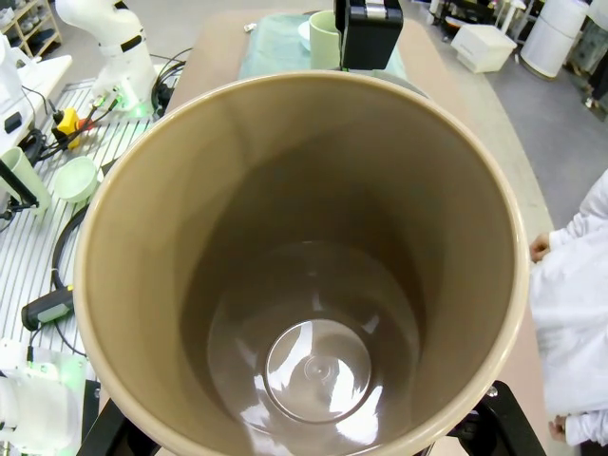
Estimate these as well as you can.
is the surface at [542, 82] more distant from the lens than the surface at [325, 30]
yes
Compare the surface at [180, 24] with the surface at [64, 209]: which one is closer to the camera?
Between the surface at [180, 24] and the surface at [64, 209], the one closer to the camera is the surface at [64, 209].
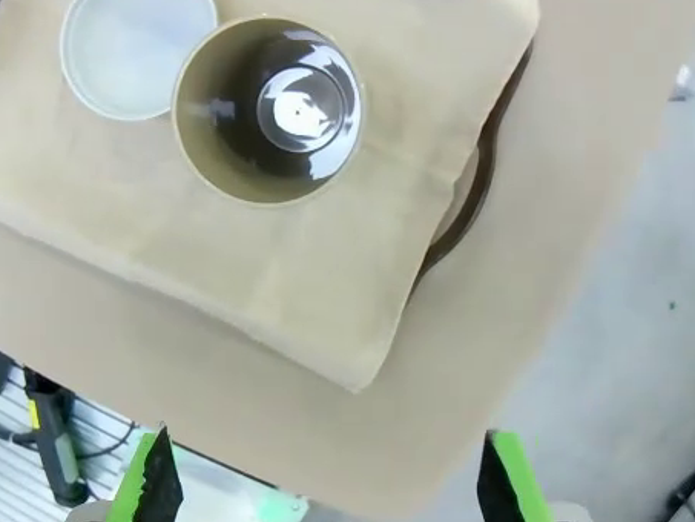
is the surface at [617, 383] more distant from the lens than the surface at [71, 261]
yes
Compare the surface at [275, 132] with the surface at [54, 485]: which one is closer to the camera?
Between the surface at [275, 132] and the surface at [54, 485], the one closer to the camera is the surface at [275, 132].
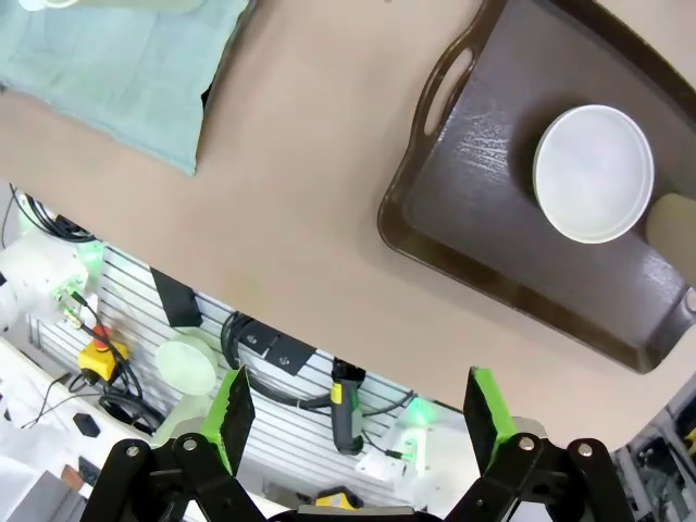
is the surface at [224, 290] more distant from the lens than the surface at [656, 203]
yes
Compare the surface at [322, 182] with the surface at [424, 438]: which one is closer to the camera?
Between the surface at [322, 182] and the surface at [424, 438], the one closer to the camera is the surface at [322, 182].
